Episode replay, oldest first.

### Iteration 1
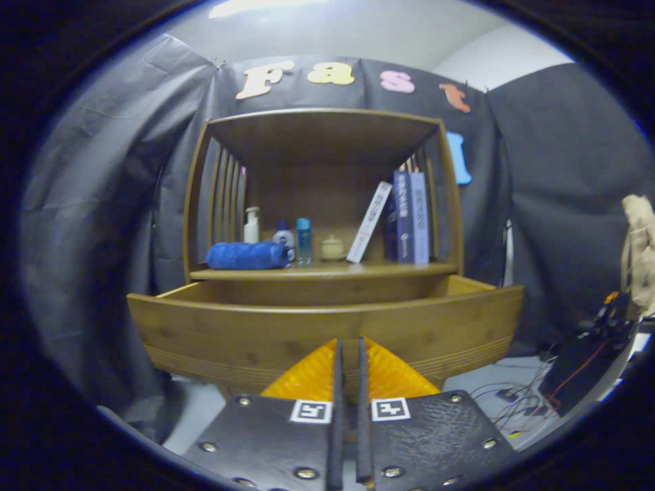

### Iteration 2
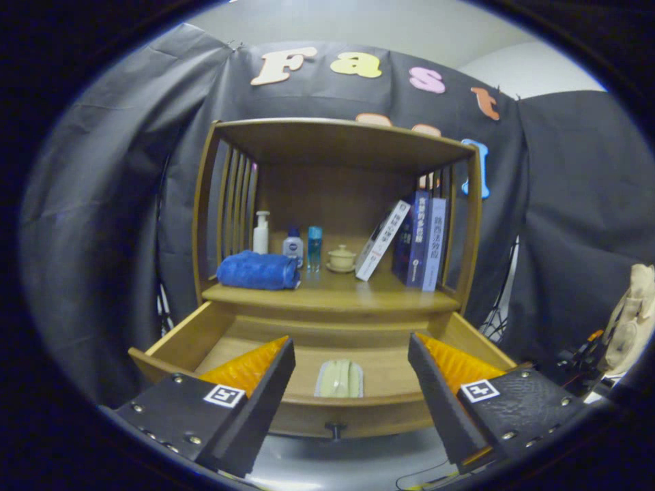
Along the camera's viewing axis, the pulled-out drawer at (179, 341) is 269 mm out.
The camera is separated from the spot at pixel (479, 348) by 272 mm.
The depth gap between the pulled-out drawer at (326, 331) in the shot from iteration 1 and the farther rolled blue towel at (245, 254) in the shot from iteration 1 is 283 mm.
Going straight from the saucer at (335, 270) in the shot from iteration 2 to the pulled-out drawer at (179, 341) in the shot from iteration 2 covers 461 mm.
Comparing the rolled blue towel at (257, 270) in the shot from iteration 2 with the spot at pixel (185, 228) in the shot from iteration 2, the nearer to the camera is the rolled blue towel at (257, 270) in the shot from iteration 2.
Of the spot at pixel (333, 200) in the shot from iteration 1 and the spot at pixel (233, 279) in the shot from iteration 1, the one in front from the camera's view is the spot at pixel (233, 279) in the shot from iteration 1.
